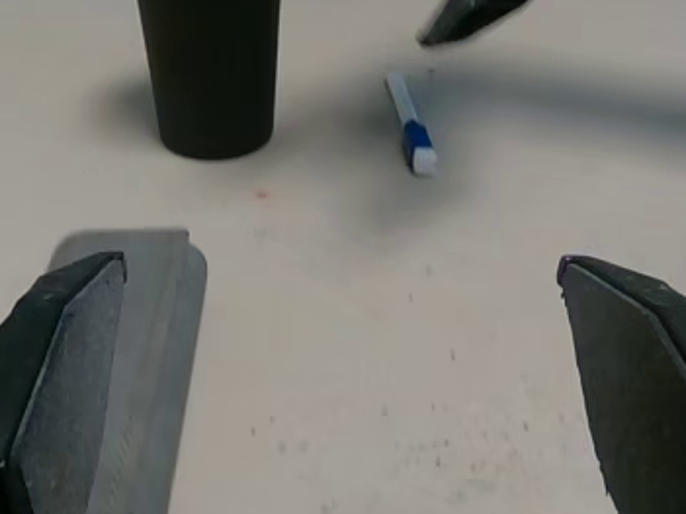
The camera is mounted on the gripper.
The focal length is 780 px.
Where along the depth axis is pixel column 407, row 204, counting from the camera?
35.2 centimetres or so.
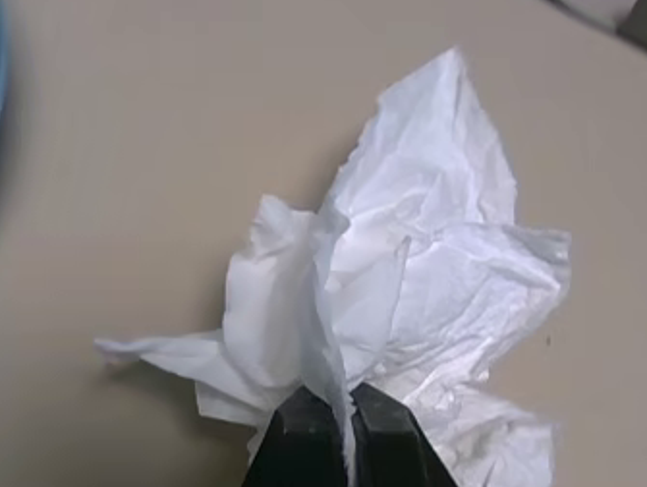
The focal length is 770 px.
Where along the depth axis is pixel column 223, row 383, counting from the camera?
12.4 centimetres or so.
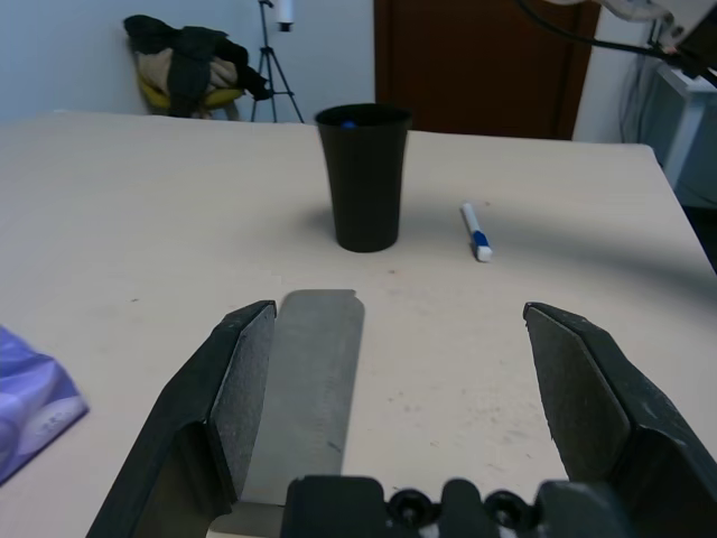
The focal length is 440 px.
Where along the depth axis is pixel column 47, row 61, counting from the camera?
135.5 centimetres or so.
